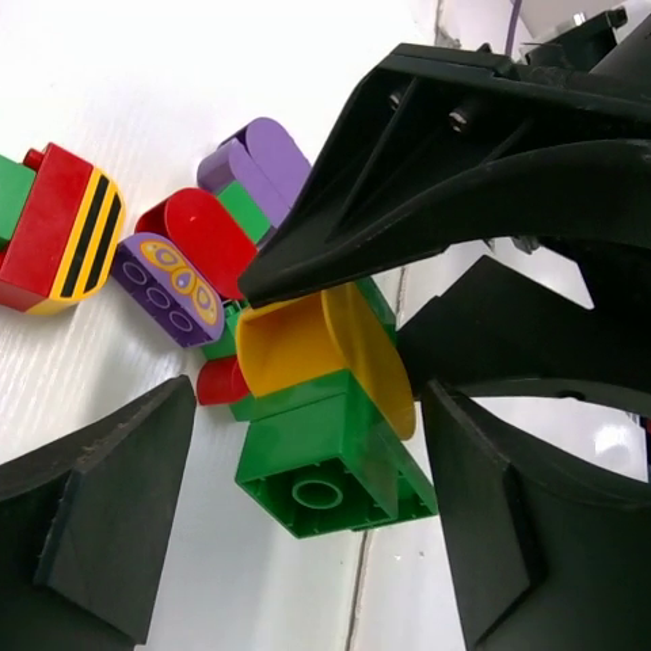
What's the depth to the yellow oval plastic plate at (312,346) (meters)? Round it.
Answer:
Around 0.15 meters.
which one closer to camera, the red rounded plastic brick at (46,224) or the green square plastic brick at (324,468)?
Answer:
That's the green square plastic brick.
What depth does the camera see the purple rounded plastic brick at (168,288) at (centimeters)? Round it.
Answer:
24 centimeters.
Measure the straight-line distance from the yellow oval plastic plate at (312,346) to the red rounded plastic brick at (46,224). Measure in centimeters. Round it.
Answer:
Just about 13 centimeters.
